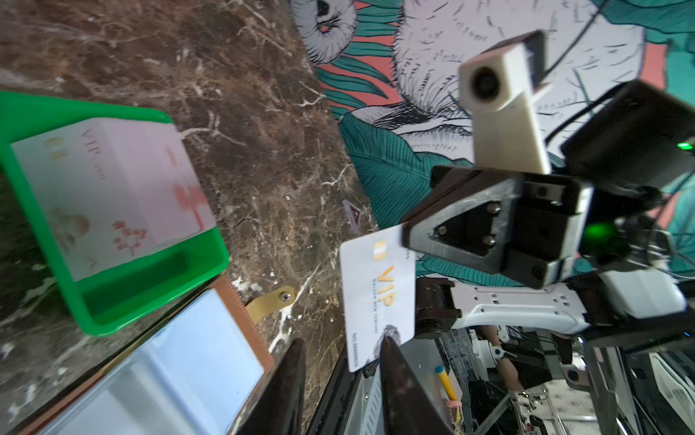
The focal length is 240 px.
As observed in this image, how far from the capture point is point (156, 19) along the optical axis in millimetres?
266

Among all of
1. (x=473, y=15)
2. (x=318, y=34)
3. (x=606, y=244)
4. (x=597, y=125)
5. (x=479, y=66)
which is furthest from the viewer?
(x=318, y=34)

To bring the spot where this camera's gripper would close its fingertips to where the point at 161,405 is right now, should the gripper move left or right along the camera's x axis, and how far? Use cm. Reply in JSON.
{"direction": "left", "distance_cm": 12.2}

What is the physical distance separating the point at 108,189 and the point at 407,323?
0.212 metres

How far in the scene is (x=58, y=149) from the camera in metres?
0.142

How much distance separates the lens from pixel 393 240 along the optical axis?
0.482 ft

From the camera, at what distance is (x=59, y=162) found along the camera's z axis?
0.470 feet

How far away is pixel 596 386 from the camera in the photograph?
1.962 ft

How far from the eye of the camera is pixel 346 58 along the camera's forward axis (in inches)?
25.95

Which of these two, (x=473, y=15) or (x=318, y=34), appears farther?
(x=318, y=34)

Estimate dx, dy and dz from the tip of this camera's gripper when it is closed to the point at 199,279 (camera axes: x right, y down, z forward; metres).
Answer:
(-0.106, -0.001, 0.091)

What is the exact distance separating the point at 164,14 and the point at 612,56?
762 millimetres

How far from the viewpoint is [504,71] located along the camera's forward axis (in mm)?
144

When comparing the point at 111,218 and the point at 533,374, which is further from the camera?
the point at 533,374

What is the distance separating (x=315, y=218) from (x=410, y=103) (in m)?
0.412

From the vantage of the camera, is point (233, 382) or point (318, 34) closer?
point (233, 382)

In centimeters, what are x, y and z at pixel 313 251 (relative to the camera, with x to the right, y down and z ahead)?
(-4.2, 6.1, 38.4)

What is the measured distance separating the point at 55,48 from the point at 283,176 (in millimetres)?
242

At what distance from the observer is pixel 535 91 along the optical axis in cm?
15.4

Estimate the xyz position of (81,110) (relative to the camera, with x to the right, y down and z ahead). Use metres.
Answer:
(-0.164, -0.059, 0.154)

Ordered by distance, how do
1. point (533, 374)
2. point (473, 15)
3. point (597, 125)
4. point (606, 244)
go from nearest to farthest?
1. point (597, 125)
2. point (606, 244)
3. point (473, 15)
4. point (533, 374)

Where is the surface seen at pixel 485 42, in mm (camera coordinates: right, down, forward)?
(324, -347, 541)

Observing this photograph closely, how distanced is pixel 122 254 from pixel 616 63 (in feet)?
2.645

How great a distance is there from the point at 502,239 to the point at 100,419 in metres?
0.270

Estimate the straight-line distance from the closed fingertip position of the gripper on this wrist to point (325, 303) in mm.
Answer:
290

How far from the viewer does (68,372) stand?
145 mm

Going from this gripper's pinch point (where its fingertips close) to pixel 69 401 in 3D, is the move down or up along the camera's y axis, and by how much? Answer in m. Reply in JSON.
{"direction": "down", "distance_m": 0.052}
